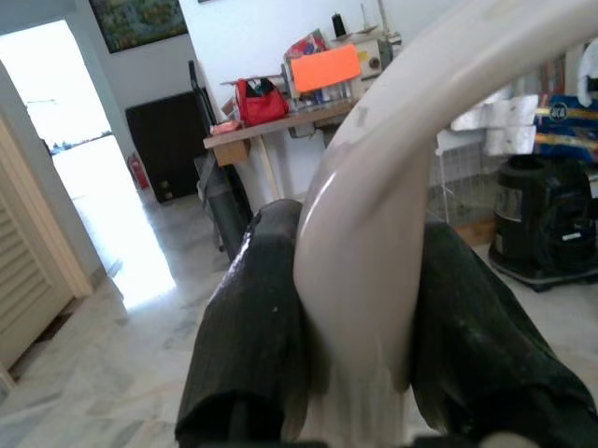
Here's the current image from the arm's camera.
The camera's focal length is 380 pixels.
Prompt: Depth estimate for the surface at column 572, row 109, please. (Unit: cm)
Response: 118.1 centimetres

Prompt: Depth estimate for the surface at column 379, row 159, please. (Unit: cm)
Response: 6.2 centimetres

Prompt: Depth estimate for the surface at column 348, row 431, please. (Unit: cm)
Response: 7.2 centimetres

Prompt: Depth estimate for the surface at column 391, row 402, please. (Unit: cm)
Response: 7.1 centimetres

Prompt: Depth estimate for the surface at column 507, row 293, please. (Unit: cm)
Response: 6.3 centimetres

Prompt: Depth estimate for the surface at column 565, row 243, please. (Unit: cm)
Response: 111.3 centimetres

